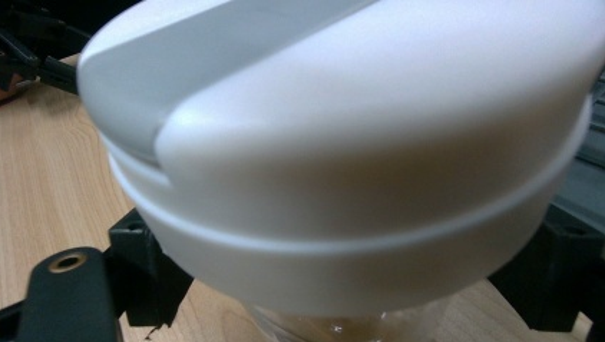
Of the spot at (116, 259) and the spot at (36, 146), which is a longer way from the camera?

The spot at (36, 146)

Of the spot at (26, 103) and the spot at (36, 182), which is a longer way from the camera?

The spot at (26, 103)

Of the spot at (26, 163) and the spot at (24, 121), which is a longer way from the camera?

The spot at (24, 121)

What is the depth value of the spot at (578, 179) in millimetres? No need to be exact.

About 137 mm

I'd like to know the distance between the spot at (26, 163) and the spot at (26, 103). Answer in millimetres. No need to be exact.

About 121 mm

